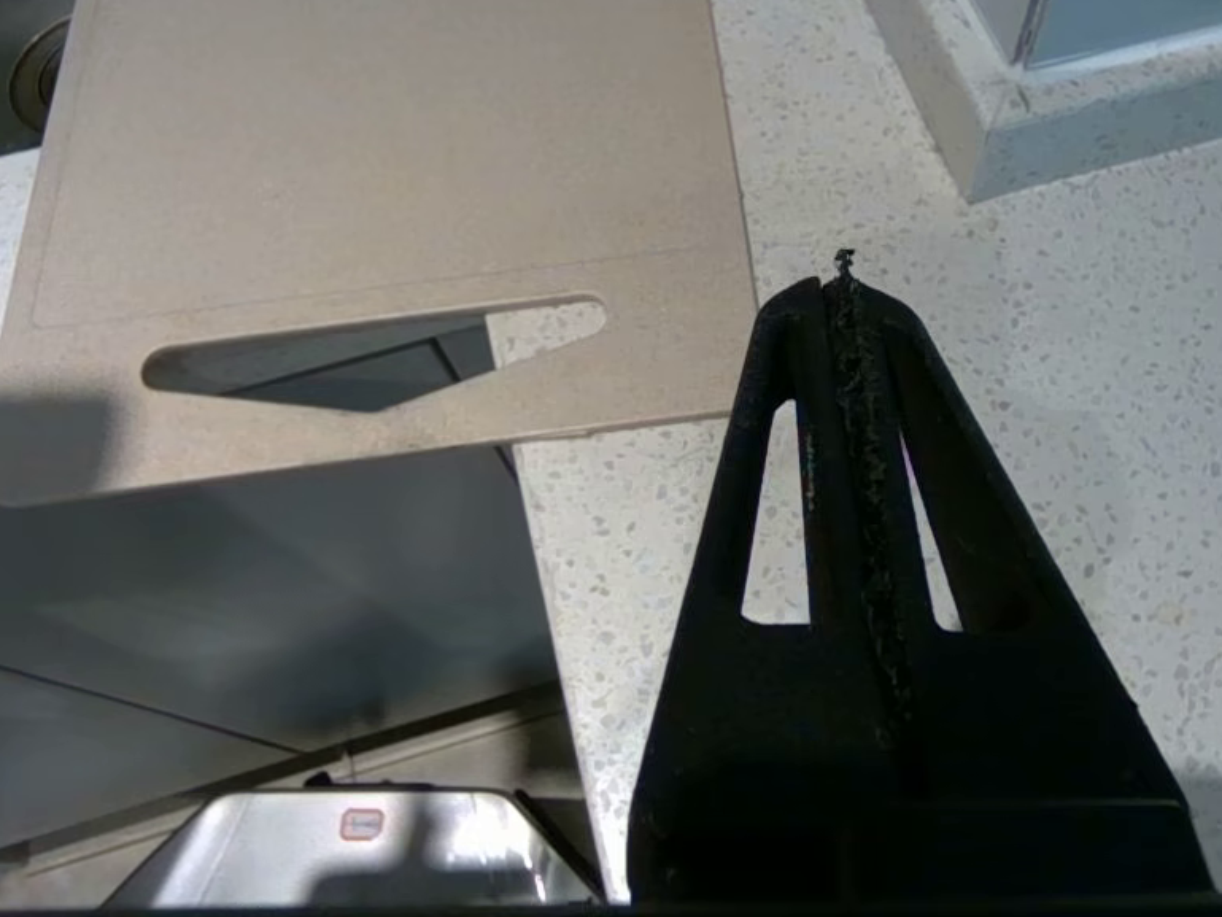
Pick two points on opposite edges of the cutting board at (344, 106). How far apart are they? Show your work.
Physical span: about 25.5 cm
Opposite edges: (43, 145), (718, 59)
Apparent span = sqrt((718 - 43)^2 + (145 - 59)^2) = 680 px
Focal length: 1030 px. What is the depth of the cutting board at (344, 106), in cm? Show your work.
Depth = focal length * physical span / apparent span = 1030 * 25.5 / 680 = 38.6 cm
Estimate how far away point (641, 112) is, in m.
0.377
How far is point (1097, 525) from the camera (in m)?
0.307
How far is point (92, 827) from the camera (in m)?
1.087
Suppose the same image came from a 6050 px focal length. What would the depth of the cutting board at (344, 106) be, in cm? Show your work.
Depth = focal length * physical span / apparent span = 6050 * 25.5 / 680 = 226.9 cm
